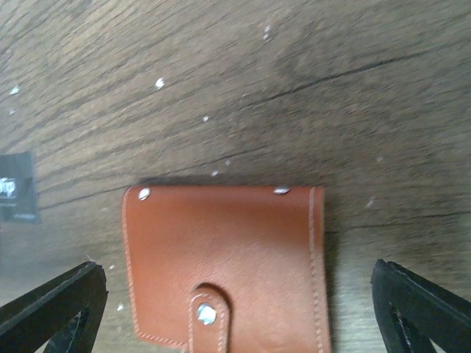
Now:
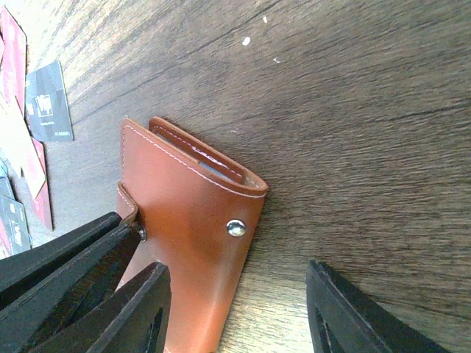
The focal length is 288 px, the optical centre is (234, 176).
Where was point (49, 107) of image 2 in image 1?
[12, 190]
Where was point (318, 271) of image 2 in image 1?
on the gripper
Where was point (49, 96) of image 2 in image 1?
[14, 181]
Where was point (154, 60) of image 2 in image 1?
[138, 170]
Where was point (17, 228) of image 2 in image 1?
out of view
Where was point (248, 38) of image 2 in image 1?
[216, 170]
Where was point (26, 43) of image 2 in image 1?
out of view
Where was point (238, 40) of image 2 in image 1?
[209, 170]
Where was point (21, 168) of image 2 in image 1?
out of view
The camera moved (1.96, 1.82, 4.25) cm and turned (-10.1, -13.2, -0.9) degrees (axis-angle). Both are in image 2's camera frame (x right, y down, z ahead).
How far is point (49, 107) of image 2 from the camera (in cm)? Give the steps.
Match in image 1: (12, 190)
Lens distortion: small
With the camera's turn undone = (12, 190) rotated by (10.1, 13.2, 0.9) degrees = (102, 138)
Disparity in x = 102 - 49 = 53 px
Pixels from centre = 102 - 234 = -132 px
Depth = (focal length · move right - pixels from centre · move ahead) / disparity = (288 · 1.96 - (-132) · 4.25) / 53 = (564.48 - (-561)) / 53 = 1125.48 / 53 = 21.2 cm
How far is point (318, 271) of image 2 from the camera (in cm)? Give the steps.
Match in image 1: it moves with the camera, so can't triangulate
Depth by eye ≈ 8.8 cm
